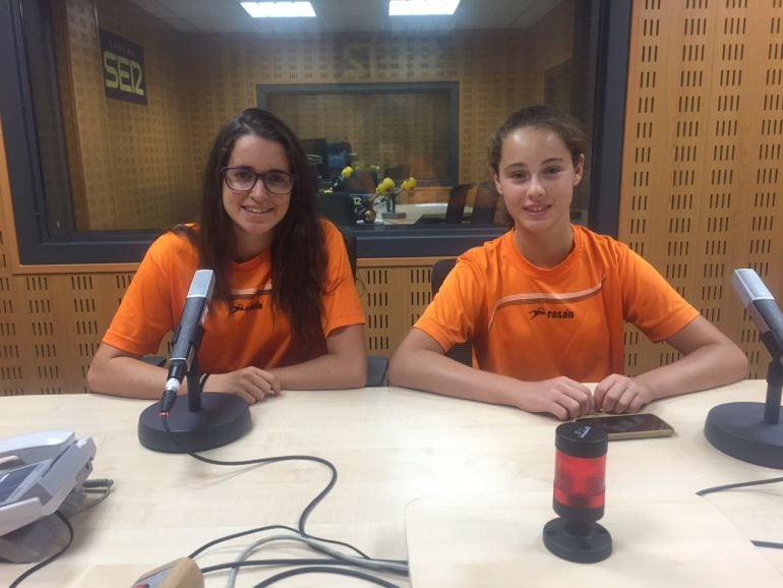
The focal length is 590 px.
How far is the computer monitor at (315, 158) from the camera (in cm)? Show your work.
Edge pixels: (317, 138), (320, 178)
True span across the line of sight ~ 25.9 cm
Apparent span = sqrt((320 - 317)**2 + (178 - 138)**2) = 40 px
Depth = focal length * true span / apparent span = 590 * 25.9 / 40 = 382.0 cm
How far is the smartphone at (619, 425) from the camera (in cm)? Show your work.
Edge pixels: (576, 420), (674, 432)
True span across the line of sight ~ 16.7 cm
Apparent span = sqrt((674 - 576)**2 + (432 - 420)**2) = 99 px
Depth = focal length * true span / apparent span = 590 * 16.7 / 99 = 99.5 cm
